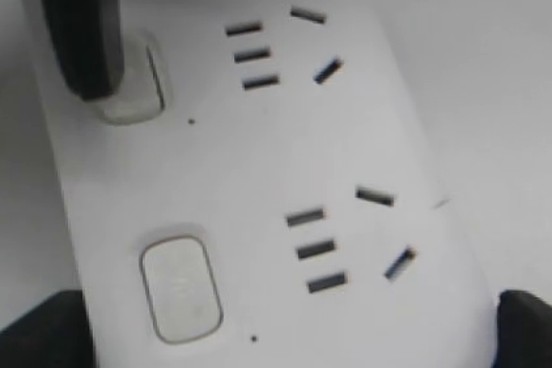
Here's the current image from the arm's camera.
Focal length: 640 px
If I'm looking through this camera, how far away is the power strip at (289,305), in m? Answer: 0.101
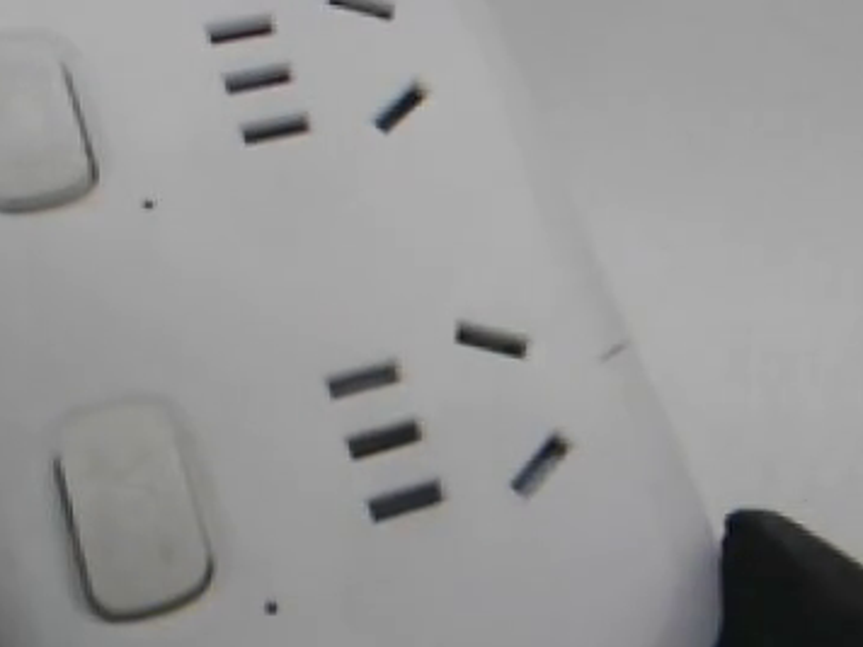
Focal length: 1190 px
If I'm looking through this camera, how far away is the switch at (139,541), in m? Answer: 0.100
